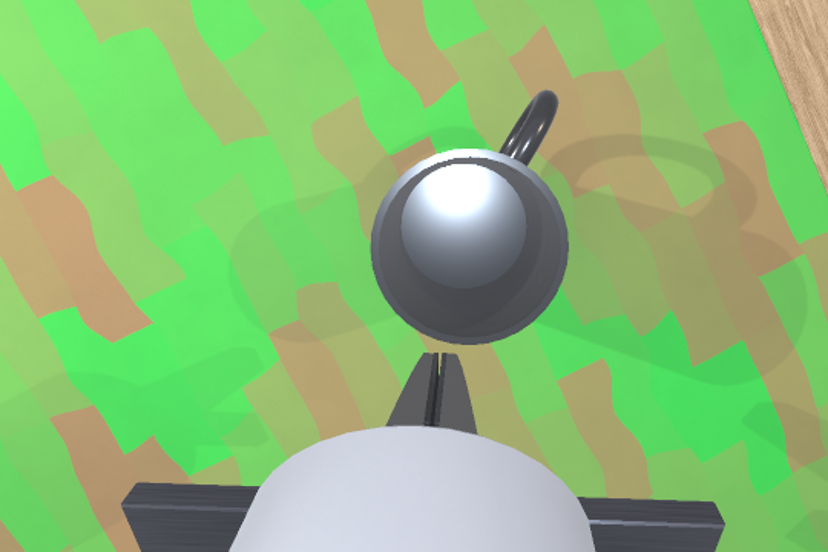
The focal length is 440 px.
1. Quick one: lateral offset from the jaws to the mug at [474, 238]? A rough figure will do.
11 mm right.
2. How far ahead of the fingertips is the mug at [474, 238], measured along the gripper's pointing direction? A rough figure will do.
About 96 mm.
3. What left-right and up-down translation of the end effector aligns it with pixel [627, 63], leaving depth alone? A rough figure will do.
93 mm right, 91 mm up.
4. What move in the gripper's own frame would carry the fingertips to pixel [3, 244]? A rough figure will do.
239 mm left, 3 mm up, 85 mm forward.
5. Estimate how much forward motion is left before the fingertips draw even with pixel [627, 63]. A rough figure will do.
About 134 mm.
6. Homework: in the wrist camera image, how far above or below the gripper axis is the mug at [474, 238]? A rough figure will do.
3 mm up.
